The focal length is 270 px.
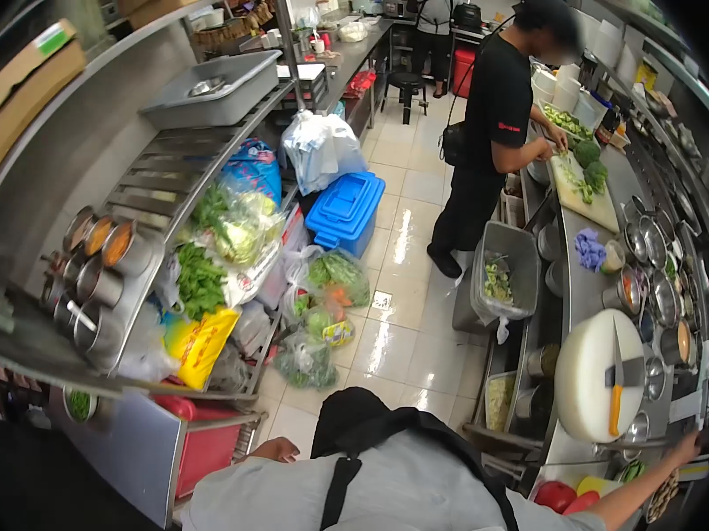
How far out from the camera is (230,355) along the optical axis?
1132mm

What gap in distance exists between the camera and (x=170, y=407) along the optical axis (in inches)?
26.43

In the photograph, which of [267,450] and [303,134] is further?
[303,134]

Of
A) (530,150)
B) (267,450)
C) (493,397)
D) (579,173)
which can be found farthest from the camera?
(493,397)

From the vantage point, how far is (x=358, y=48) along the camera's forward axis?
1.50 meters

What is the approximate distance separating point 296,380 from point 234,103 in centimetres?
120.6

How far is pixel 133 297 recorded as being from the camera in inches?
18.25

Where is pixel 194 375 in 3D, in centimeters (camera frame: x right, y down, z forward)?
(-53.1, 36.4, 73.9)

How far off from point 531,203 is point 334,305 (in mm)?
1144

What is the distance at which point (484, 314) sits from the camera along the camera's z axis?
0.98 meters

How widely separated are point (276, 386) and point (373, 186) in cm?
115.7

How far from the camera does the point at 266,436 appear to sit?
1205mm

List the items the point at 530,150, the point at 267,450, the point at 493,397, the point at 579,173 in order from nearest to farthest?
the point at 267,450 → the point at 530,150 → the point at 579,173 → the point at 493,397

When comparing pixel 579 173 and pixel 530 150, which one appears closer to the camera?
pixel 530 150

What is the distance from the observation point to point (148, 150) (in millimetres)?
735

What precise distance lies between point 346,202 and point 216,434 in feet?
3.81

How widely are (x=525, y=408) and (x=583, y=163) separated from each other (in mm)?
970

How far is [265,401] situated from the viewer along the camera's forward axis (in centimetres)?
126.9

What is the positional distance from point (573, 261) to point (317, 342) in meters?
1.13

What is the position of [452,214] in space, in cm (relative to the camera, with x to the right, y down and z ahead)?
(44.3, -23.1, 116.7)

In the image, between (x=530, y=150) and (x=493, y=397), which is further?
(x=493, y=397)

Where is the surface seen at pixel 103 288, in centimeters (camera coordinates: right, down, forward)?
(-53.1, 4.4, 39.1)

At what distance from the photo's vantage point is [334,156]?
1115 millimetres
